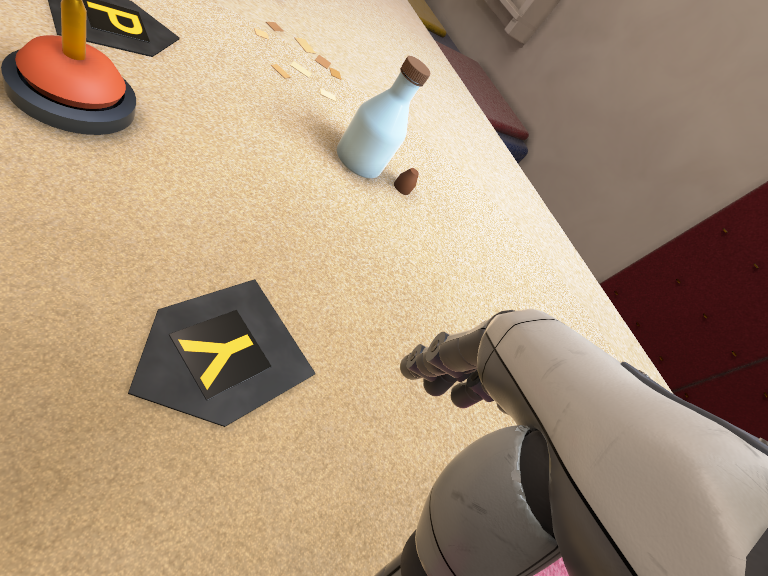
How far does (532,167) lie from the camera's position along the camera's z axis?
2.418 m

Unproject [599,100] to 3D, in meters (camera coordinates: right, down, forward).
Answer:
(1.143, -0.995, 2.107)

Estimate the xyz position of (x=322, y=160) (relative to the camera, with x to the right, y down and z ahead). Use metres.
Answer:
(-0.102, -0.210, 0.656)

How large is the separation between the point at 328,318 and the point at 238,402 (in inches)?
5.89

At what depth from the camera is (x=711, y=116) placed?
5.742ft

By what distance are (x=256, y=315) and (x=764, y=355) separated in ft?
6.714

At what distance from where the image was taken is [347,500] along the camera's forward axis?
380 millimetres

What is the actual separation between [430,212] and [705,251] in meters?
1.637

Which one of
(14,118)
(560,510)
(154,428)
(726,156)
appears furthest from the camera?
(726,156)

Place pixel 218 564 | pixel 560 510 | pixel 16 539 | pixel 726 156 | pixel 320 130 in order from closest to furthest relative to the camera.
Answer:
pixel 560 510
pixel 16 539
pixel 218 564
pixel 320 130
pixel 726 156

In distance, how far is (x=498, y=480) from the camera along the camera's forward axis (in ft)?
0.288

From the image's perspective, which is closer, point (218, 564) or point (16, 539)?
point (16, 539)

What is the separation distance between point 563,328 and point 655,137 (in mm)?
2315

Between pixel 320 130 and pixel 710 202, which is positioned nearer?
pixel 320 130

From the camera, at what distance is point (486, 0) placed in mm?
2513

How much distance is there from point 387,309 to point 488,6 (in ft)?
9.463

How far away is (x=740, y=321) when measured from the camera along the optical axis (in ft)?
5.402

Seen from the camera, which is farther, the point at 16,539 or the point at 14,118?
the point at 14,118

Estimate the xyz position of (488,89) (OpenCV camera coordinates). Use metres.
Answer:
(0.644, -1.223, 2.446)

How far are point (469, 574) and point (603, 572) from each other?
3.9cm

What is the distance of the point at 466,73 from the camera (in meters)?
2.381

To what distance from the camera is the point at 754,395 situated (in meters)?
1.621

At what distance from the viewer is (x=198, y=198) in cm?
48.0
